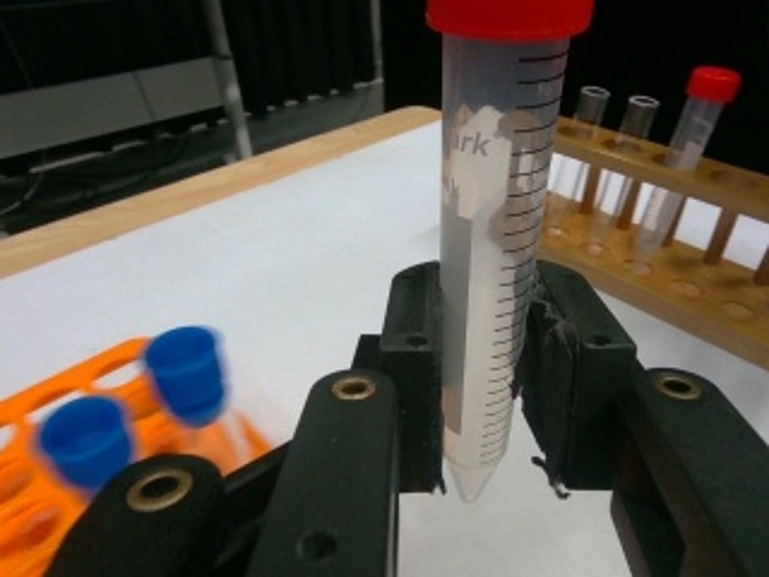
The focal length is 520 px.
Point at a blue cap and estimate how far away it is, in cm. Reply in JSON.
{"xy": [181, 357], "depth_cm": 11.6}
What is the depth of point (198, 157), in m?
1.933
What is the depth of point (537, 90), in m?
0.063
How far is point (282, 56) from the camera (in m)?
2.192
